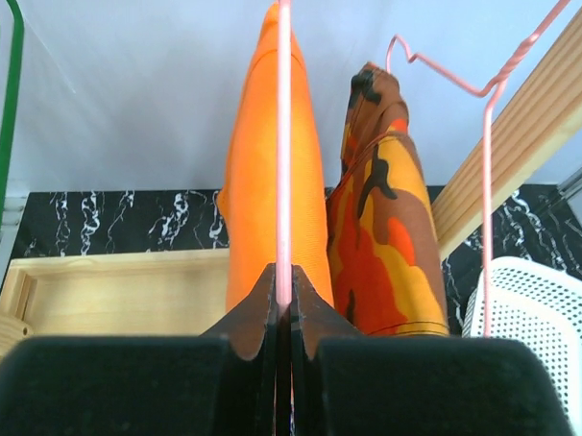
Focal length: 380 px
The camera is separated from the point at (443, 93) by 586 mm.
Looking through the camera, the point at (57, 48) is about 453 mm away.
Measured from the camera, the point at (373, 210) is 332 mm away.
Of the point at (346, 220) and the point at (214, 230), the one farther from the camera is the point at (214, 230).
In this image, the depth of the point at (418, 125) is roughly 642 mm.
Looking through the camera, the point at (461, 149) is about 710 mm away.
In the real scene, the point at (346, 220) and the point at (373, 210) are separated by 57 mm, point to point.
